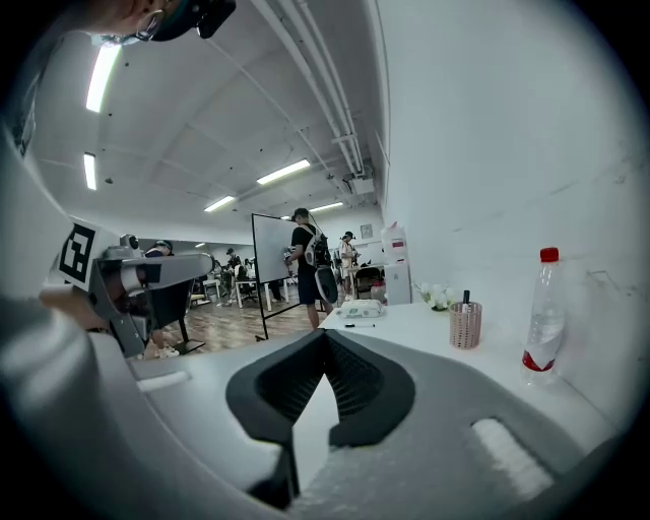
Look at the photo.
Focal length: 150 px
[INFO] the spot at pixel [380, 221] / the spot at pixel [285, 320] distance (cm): 401
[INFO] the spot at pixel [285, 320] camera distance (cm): 267
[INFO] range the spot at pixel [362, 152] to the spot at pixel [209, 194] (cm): 457
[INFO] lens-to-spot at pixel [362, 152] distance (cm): 316
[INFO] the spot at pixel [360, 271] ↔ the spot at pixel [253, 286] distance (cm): 354
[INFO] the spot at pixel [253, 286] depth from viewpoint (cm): 456
